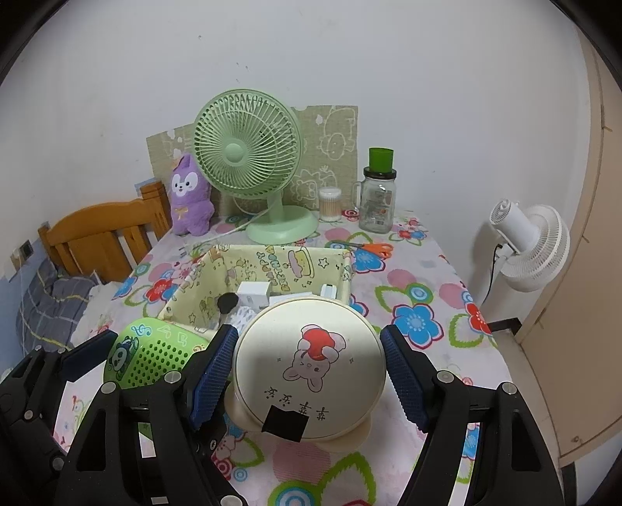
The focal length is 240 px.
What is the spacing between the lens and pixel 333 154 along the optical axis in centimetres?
56.0

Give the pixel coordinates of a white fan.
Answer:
[528, 241]

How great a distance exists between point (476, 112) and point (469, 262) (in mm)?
527

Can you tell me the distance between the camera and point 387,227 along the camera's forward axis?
510 mm

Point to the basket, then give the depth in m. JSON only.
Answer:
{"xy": [271, 260], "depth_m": 0.323}

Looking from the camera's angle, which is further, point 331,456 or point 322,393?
point 331,456

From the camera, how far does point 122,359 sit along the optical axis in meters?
0.111

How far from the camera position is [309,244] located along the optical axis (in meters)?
0.498

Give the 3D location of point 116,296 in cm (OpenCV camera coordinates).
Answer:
(-41.5, 6.4, 39.1)

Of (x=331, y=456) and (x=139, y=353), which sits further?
(x=331, y=456)

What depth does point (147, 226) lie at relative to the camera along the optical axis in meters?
0.666

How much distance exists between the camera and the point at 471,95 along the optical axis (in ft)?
1.367

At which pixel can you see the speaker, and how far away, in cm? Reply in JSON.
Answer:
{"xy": [152, 354], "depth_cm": 11.5}

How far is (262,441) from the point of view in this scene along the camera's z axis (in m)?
0.199

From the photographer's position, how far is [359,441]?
0.084 m

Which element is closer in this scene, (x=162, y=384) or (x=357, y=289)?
(x=162, y=384)

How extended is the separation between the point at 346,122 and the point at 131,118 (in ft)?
2.047

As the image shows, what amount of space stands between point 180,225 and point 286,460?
1.883 ft

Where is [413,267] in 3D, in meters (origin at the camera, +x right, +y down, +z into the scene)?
(0.195, 0.002, 0.418)

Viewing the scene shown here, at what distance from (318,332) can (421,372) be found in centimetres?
5.3
